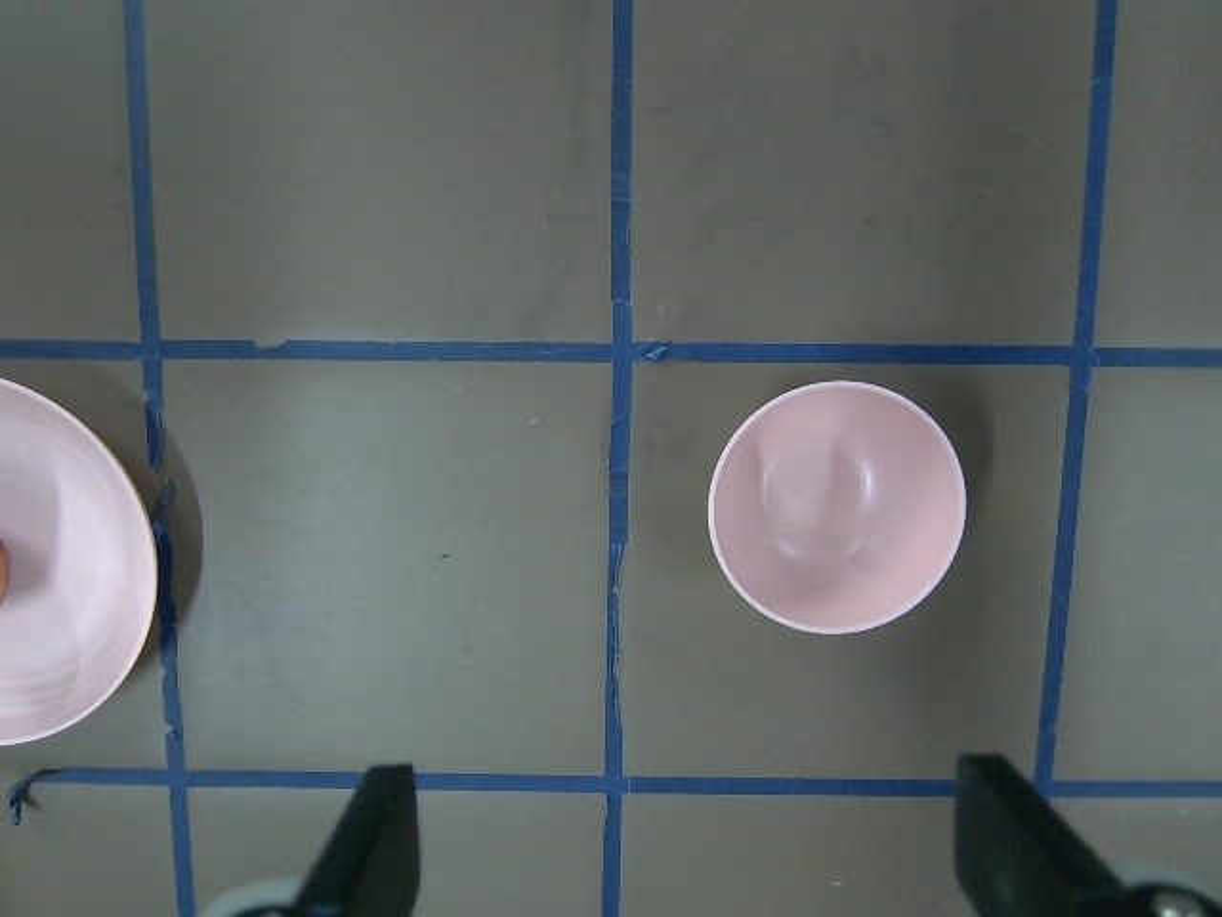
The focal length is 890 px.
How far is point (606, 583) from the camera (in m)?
0.47
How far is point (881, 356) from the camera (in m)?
0.45
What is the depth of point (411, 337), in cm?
45.1
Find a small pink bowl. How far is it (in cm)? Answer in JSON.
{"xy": [837, 495], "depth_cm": 45.8}
